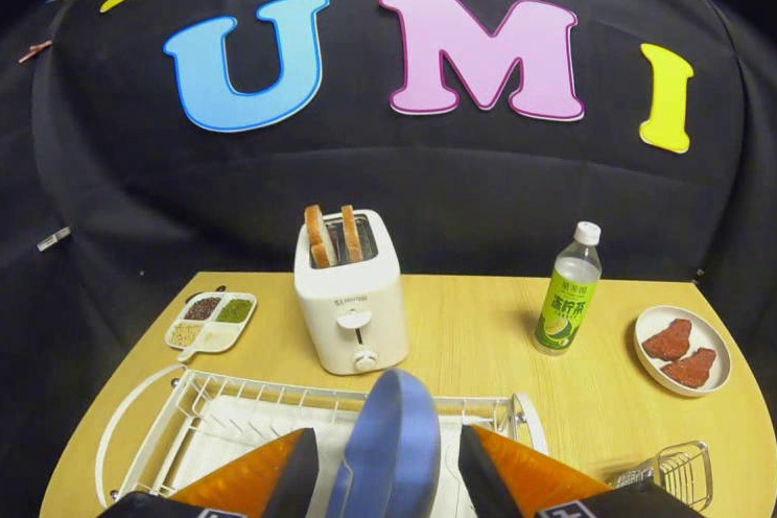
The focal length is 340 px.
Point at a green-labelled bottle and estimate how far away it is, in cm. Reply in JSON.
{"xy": [575, 273], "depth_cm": 35.7}
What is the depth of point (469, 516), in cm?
26.7
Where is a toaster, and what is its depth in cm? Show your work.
Pixel: (349, 293)
Edge pixels: (301, 307), (399, 281)
Span in pixels = sqrt((399 - 301)**2 + (307 - 281)**2) = 101 px
True span ~ 10.9 cm
Depth = focal length * true span / span in pixels = 340 * 10.9 / 101 = 36.7 cm
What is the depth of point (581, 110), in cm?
43.6
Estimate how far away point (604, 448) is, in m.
0.312
